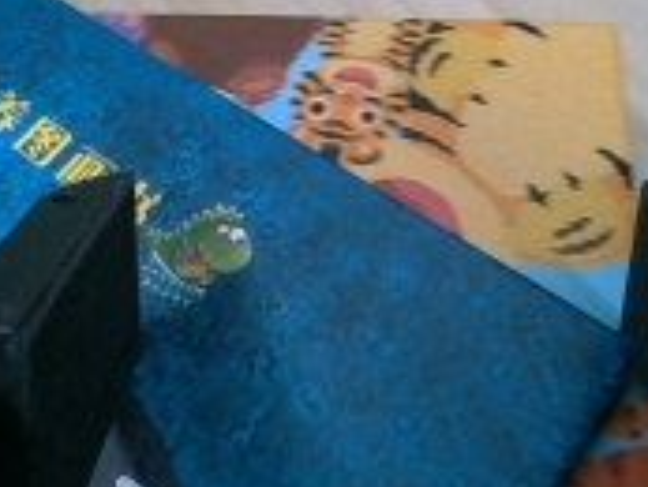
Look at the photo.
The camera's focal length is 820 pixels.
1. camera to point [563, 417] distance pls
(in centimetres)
8.5 centimetres
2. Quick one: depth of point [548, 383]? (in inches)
3.4 inches
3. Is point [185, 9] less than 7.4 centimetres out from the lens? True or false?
false
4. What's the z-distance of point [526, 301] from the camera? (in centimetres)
9.1 centimetres
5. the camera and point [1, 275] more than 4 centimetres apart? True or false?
true
